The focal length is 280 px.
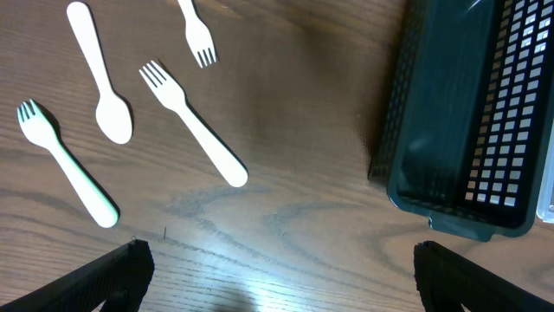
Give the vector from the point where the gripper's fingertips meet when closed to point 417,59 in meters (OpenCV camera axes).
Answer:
(0.119, -0.116, 0.142)

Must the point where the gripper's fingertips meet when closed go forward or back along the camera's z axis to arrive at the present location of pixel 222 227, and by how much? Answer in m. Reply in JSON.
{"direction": "forward", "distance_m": 0.205}

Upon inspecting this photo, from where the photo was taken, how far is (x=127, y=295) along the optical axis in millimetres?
87

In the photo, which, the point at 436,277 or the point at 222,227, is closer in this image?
the point at 436,277

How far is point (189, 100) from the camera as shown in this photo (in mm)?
305

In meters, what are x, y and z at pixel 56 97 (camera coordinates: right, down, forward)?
(-0.238, -0.063, 0.297)

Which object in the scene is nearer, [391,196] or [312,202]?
[391,196]

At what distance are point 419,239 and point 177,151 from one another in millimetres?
284

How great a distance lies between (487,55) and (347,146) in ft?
0.651

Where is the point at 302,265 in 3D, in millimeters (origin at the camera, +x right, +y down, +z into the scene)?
(25, 118, 303)

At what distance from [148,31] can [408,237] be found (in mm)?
366

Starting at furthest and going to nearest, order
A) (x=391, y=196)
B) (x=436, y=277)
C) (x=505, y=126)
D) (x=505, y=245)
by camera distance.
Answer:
(x=505, y=245)
(x=505, y=126)
(x=391, y=196)
(x=436, y=277)

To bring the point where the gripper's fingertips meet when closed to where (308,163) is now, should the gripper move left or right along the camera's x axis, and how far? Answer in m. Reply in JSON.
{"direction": "right", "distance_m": 0.033}

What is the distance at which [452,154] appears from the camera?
0.315m

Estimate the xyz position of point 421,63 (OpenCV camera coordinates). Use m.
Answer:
(0.121, -0.078, 0.236)

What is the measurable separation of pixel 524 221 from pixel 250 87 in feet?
0.919

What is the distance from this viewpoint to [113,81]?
302mm

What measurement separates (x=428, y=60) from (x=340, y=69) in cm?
10.1

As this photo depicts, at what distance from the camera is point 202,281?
0.296 metres

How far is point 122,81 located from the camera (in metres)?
0.302

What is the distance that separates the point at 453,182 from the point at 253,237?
230 millimetres

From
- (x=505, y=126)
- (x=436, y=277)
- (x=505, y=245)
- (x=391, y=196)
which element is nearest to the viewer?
(x=436, y=277)

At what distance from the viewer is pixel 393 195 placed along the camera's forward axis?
22.6 cm

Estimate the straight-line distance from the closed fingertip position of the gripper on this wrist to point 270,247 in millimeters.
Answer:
217

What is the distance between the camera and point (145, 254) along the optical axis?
100 millimetres

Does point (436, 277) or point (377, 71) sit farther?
point (377, 71)

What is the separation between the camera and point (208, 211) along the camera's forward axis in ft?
0.985
